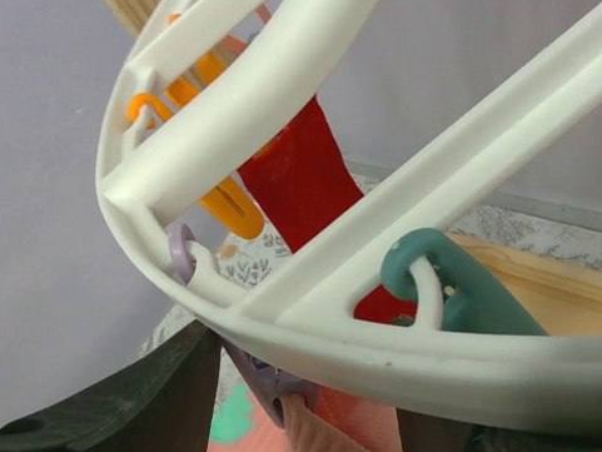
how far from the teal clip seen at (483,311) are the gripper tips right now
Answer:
Approximately 2.6in.
